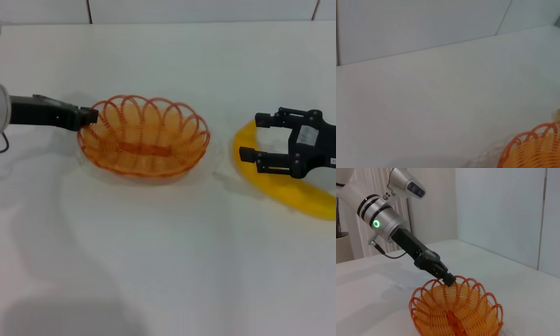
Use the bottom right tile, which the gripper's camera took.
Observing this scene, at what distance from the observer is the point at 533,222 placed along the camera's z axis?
0.545m

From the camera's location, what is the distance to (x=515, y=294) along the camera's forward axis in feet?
1.509

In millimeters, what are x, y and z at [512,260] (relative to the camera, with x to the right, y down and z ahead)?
(189, 23, 642)

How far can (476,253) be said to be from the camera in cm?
72.5

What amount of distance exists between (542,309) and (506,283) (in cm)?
11.5

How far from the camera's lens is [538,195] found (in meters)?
0.518

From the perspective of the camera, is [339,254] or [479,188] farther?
[339,254]

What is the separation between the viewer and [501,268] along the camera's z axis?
1.955ft

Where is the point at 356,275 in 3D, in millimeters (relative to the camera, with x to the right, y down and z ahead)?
(-270, 66, 612)

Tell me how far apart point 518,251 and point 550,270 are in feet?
0.338

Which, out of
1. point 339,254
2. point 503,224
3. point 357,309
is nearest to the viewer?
point 357,309

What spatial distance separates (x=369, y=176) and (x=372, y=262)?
1272 mm

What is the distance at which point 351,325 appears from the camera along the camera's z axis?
1.320 ft

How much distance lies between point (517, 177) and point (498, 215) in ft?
0.409

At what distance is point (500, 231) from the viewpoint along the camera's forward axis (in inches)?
26.08

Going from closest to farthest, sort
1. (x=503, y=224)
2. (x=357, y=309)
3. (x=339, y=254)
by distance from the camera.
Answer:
1. (x=357, y=309)
2. (x=503, y=224)
3. (x=339, y=254)

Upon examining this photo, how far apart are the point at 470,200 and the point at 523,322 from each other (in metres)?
0.510

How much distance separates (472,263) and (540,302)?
25.0cm

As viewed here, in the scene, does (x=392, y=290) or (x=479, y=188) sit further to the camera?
(x=479, y=188)

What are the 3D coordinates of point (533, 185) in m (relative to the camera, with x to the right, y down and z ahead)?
(0.203, -0.164, 0.526)

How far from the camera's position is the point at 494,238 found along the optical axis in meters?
0.695

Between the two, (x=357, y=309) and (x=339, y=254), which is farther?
(x=339, y=254)

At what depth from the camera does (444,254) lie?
28.94 inches
